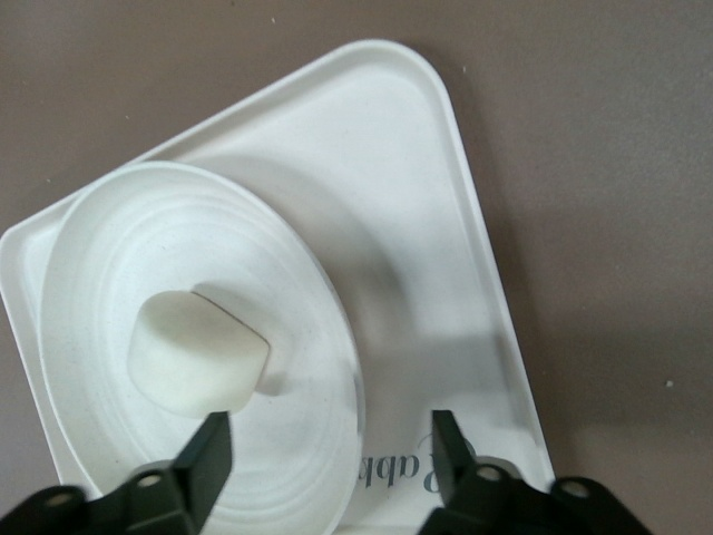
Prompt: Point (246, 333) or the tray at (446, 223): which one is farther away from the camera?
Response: Point (246, 333)

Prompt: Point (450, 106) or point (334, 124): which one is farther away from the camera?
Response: Point (334, 124)

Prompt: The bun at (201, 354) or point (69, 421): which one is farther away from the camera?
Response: Point (69, 421)

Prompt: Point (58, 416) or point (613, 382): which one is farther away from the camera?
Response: Point (58, 416)

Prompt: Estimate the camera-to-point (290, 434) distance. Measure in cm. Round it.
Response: Around 21 centimeters

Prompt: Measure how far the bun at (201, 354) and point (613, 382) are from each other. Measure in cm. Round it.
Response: Around 16 centimeters

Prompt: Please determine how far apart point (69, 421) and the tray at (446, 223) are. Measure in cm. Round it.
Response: Around 25 centimeters

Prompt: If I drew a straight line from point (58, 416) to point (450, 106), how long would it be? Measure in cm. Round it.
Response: Around 28 centimeters

